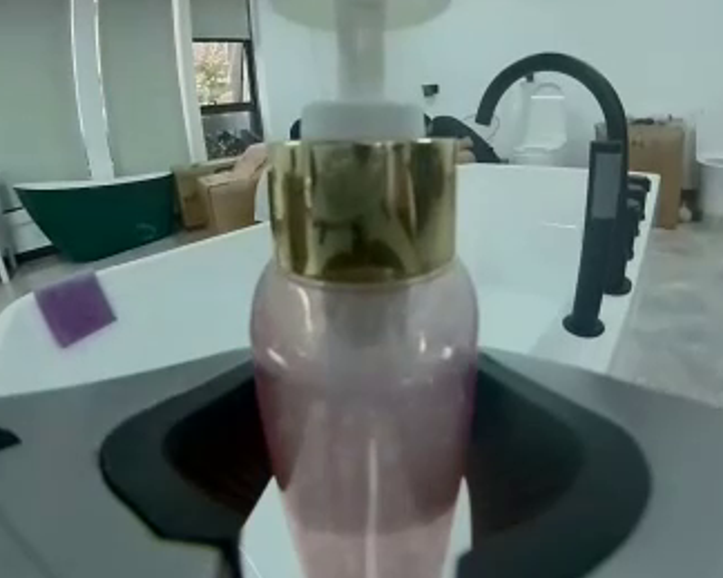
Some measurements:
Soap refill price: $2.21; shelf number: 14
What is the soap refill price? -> The soap refill price is $2.21.
If I'm looking through this camera, how far away is the tub near (541, 210) in m? A rough figure will do. Format: JSON -> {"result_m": 1.1}
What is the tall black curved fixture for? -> Running water into the bathtub
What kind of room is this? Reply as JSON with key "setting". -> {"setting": "bathroom"}
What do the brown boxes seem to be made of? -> Cardboard
